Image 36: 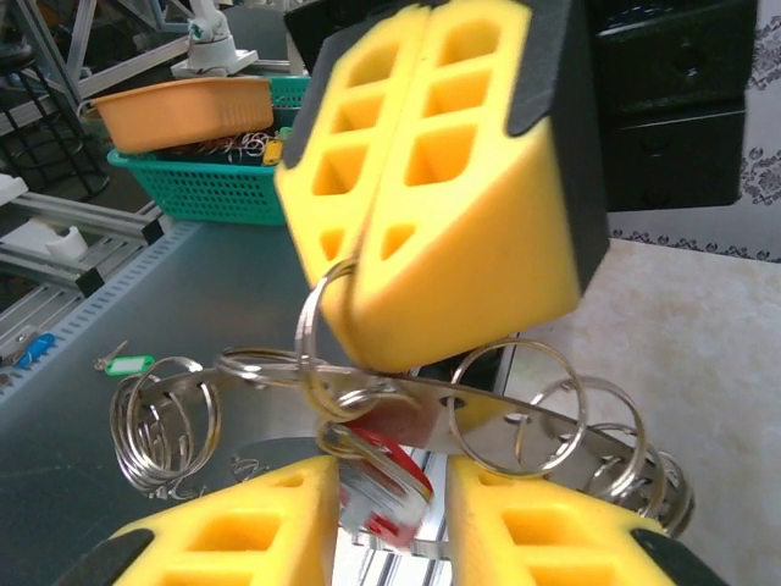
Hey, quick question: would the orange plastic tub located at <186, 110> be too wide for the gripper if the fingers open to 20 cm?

No

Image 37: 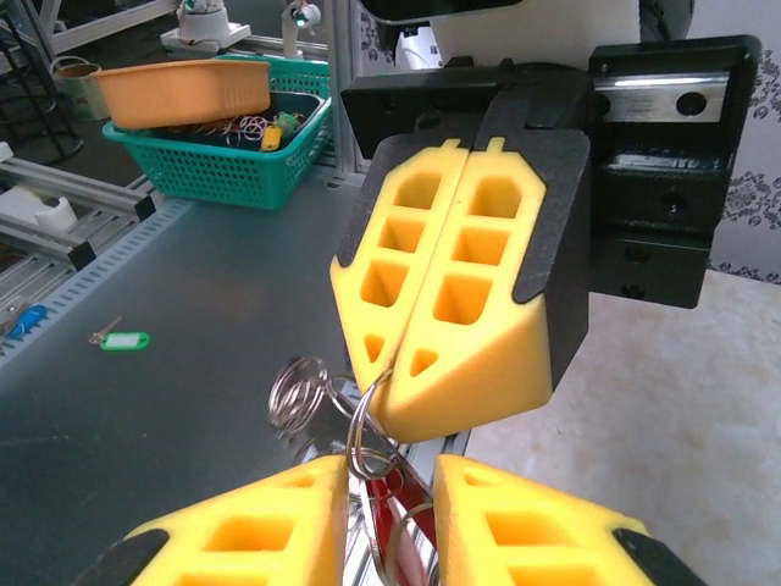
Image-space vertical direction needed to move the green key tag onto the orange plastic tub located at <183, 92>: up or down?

Up

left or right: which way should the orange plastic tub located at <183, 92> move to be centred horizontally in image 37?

Right

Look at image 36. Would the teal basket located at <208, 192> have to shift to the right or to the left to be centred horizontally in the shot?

Right

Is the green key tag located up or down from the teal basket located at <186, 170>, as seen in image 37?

Down

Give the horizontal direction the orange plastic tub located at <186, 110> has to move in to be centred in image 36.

Right

